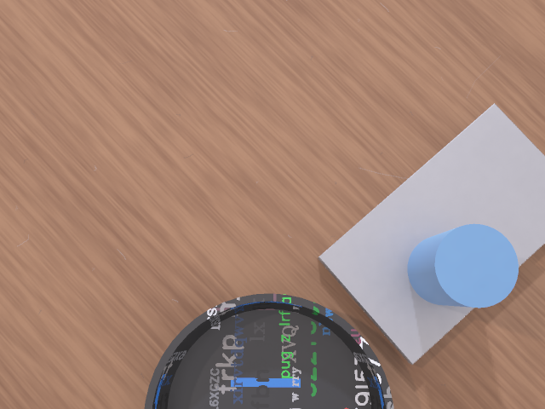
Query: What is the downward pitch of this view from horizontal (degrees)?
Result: Approximately 81 deg
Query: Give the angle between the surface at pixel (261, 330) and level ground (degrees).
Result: Approximately 0 deg
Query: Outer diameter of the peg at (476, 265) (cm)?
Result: Approximately 3.6cm
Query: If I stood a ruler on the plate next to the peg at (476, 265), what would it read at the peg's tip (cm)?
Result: Approximately 5.2cm
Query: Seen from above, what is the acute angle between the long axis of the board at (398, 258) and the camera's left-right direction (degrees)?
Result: Approximately 41 deg
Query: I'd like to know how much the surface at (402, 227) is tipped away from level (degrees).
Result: Approximately 0 deg
